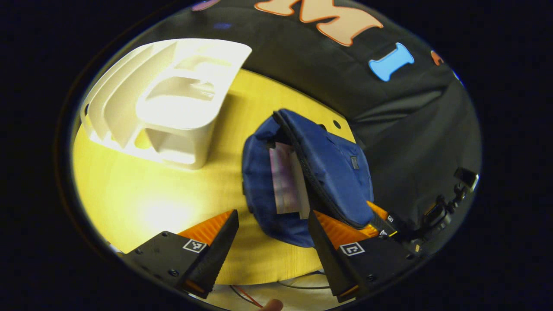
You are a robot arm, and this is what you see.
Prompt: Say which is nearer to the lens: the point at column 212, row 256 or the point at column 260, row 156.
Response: the point at column 212, row 256

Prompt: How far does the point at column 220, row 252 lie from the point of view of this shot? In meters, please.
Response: 0.079 metres

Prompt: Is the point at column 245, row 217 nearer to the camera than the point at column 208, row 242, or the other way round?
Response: the point at column 208, row 242

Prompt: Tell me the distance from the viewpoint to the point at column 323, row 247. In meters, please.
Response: 0.081 metres

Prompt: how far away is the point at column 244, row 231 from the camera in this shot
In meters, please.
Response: 0.222 metres

